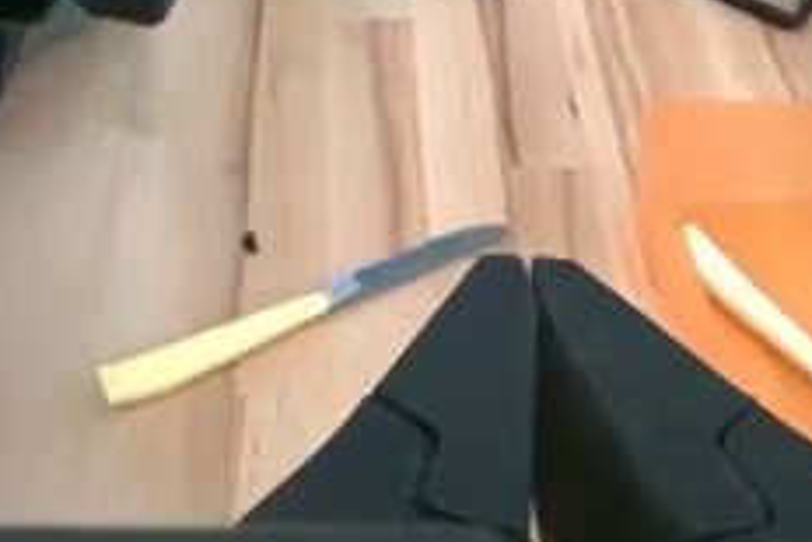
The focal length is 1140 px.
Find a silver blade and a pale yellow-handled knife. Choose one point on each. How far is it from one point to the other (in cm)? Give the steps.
Silver blade: at (362, 281), depth ≈ 55.8 cm
Pale yellow-handled knife: at (176, 365), depth ≈ 51.0 cm
Offset in the image plane ≈ 8.6 cm
Depth offset = 55.8 − 51.0 = 4.8 cm
Total distance = √(offset in the image plane² + depth offset²) = √(8.6² + 4.8²) = 9.8 cm
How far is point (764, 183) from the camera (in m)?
0.615
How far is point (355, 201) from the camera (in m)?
0.602
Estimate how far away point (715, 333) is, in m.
0.558
